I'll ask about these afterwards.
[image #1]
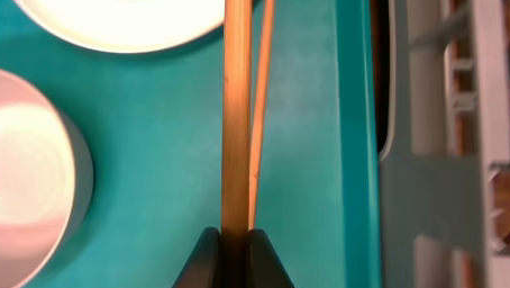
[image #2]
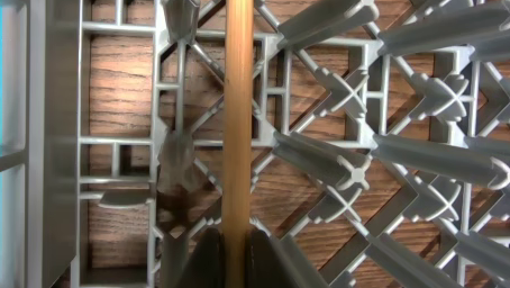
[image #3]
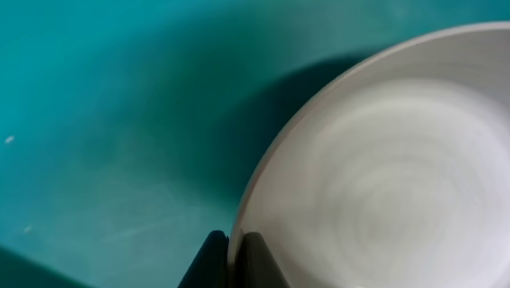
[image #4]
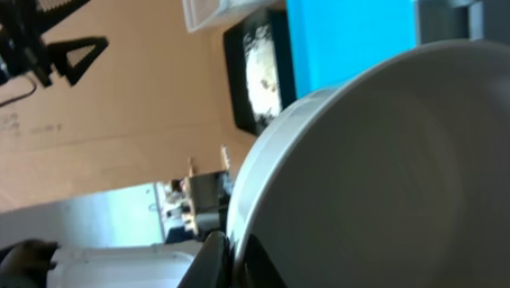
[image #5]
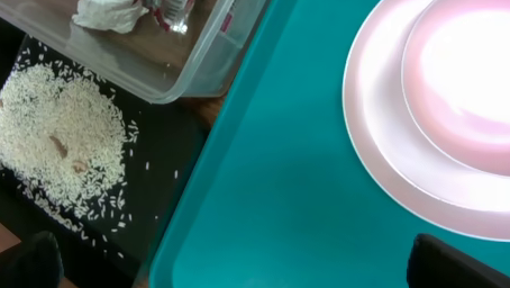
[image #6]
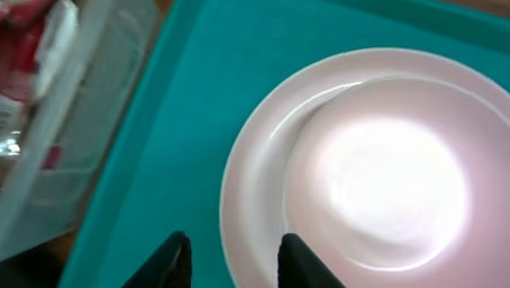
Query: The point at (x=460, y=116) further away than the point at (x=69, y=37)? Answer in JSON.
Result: {"estimate": false}
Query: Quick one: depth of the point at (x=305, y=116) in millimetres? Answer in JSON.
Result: {"estimate_mm": 225}
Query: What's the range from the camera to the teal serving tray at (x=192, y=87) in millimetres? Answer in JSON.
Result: {"estimate_mm": 240}
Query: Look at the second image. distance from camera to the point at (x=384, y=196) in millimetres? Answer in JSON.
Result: {"estimate_mm": 214}
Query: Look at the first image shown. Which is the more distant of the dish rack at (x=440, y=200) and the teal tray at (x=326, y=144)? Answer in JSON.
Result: {"estimate": "teal tray"}
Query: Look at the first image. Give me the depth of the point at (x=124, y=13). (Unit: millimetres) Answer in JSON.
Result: {"estimate_mm": 215}
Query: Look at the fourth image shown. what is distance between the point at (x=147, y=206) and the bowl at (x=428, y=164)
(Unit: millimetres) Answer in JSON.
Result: {"estimate_mm": 3669}
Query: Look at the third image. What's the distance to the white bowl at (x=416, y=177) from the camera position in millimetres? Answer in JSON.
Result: {"estimate_mm": 124}
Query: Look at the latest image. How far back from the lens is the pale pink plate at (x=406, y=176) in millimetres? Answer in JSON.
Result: {"estimate_mm": 223}
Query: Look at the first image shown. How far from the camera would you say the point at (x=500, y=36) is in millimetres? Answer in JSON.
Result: {"estimate_mm": 125}
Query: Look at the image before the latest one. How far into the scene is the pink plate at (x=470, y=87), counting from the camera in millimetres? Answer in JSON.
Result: {"estimate_mm": 253}
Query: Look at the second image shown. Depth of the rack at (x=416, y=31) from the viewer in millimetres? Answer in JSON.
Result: {"estimate_mm": 157}
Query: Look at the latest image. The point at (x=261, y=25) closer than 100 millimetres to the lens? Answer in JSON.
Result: {"estimate": false}
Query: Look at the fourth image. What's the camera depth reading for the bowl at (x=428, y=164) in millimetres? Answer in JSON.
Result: {"estimate_mm": 147}
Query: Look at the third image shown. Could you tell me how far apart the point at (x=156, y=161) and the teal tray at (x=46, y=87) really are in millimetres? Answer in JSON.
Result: {"estimate_mm": 45}
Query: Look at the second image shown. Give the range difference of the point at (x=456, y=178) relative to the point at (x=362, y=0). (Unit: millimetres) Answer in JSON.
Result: {"estimate_mm": 34}
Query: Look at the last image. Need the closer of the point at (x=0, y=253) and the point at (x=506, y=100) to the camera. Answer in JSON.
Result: {"estimate": "point at (x=0, y=253)"}
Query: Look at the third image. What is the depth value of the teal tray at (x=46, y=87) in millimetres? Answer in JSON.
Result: {"estimate_mm": 118}
